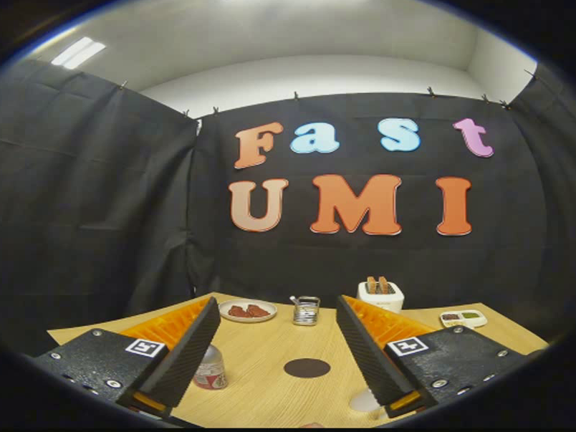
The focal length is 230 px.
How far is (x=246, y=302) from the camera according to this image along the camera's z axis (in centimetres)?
96.4

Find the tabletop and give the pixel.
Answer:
(266,395)

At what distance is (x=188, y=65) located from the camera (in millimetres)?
1346

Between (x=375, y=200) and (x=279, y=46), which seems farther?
(x=279, y=46)

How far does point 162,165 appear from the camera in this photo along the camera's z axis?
1199 millimetres

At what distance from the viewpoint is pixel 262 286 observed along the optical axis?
3.739 ft

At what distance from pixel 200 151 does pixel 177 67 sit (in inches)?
37.46

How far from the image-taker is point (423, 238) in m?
0.82

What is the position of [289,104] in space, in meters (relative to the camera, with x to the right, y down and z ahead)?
(0.015, -0.676, 1.110)

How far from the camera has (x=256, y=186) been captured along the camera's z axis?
117.7 centimetres

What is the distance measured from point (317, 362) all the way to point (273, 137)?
1116mm

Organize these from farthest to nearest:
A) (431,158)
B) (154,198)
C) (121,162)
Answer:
(154,198), (121,162), (431,158)

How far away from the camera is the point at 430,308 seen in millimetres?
774

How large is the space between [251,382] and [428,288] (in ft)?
2.51

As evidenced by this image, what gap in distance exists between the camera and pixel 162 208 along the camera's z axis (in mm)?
1255

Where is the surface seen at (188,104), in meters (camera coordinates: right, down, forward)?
(-0.757, -0.997, 1.513)

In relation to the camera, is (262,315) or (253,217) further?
(253,217)

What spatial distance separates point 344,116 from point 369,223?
1.863ft
